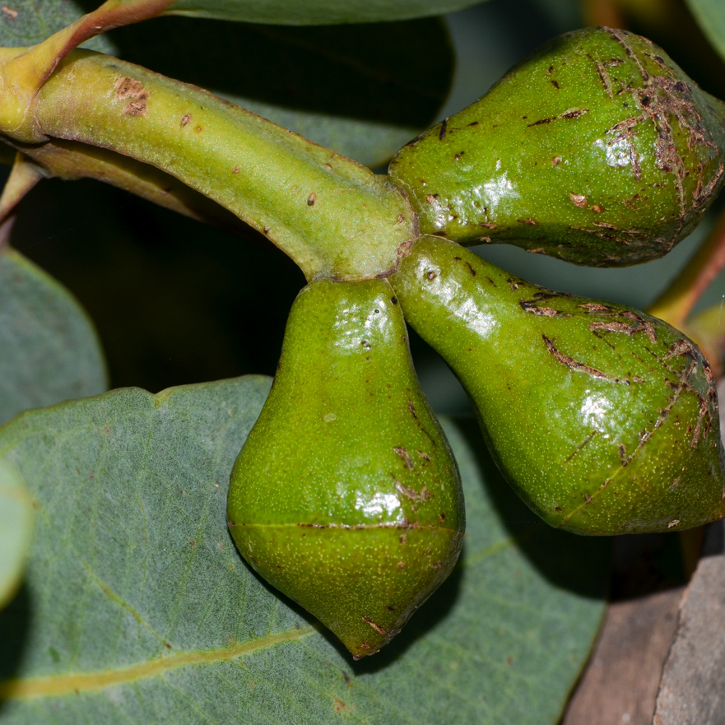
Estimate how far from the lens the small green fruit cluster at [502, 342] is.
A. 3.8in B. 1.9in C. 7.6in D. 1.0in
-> A. 3.8in
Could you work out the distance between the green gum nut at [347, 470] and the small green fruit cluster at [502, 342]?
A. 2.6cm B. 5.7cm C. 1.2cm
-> C. 1.2cm
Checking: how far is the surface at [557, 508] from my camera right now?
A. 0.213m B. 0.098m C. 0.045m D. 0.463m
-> B. 0.098m
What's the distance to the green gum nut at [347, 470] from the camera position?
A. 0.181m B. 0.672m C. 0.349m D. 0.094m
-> D. 0.094m
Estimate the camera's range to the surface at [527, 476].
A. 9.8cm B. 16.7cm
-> A. 9.8cm
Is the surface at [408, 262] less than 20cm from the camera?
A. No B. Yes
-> B. Yes
